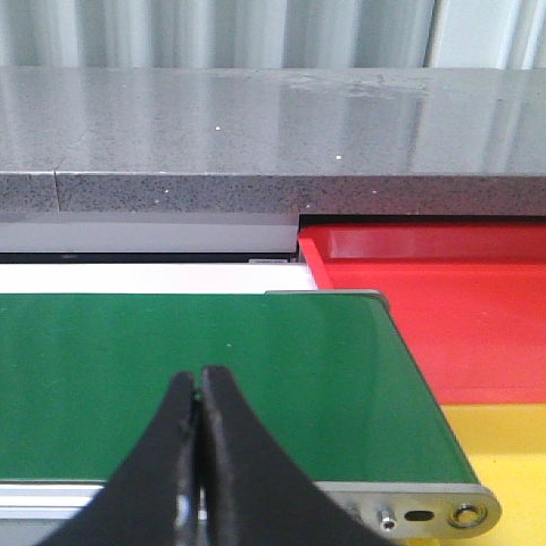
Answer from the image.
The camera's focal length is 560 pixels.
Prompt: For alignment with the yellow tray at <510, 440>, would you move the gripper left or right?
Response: right

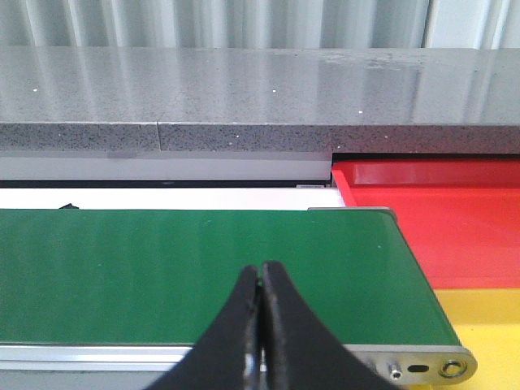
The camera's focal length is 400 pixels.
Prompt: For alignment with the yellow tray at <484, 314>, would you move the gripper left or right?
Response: right

